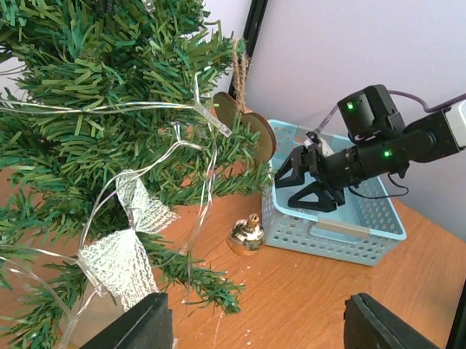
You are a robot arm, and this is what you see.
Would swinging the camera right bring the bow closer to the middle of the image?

No

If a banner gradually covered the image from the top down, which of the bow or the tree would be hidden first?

The tree

